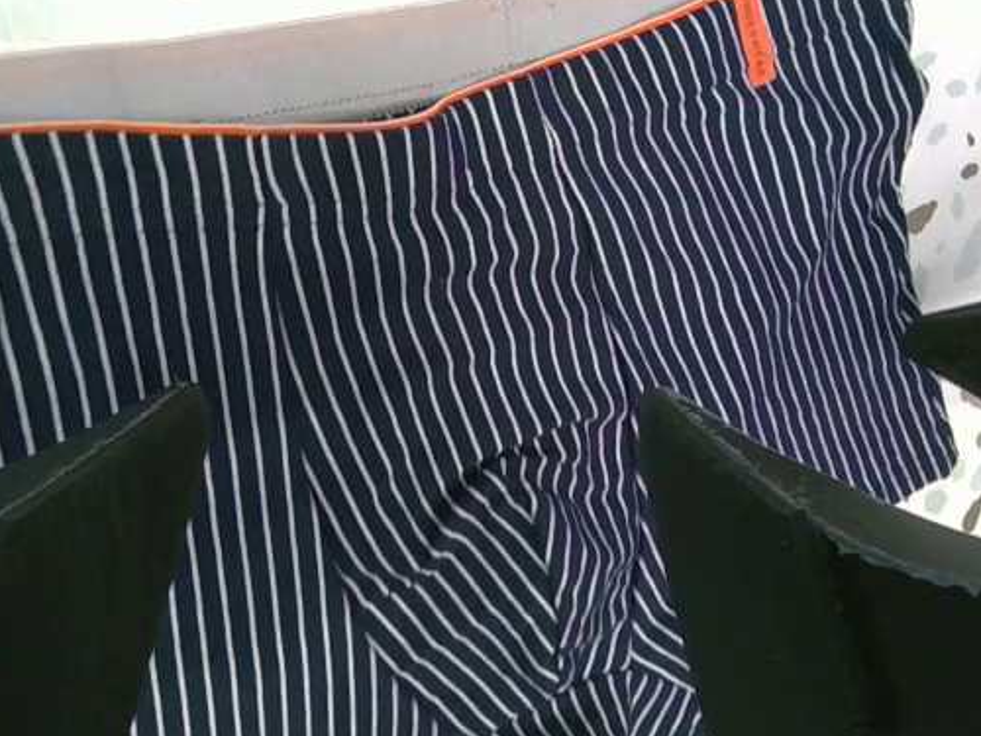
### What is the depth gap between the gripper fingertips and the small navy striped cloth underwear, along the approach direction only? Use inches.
1.9

